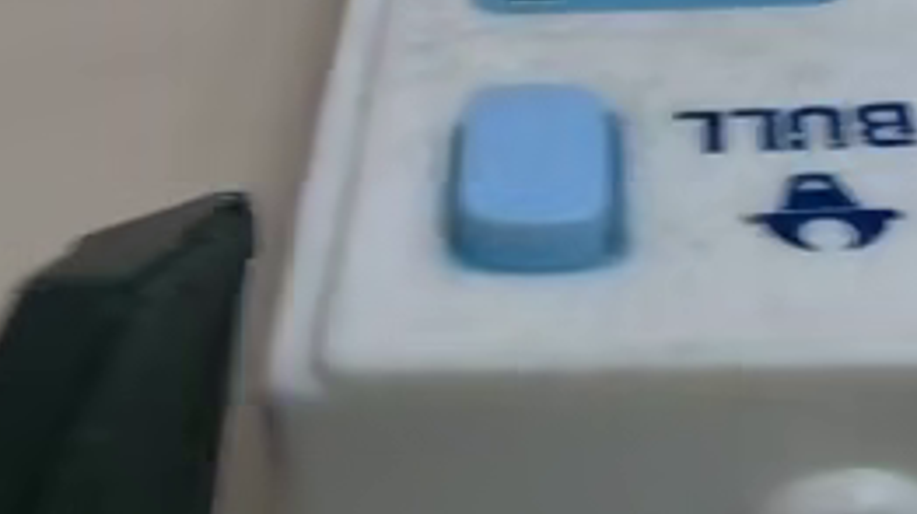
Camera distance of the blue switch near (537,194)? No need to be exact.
10 cm.
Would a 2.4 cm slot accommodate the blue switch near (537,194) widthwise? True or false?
True.
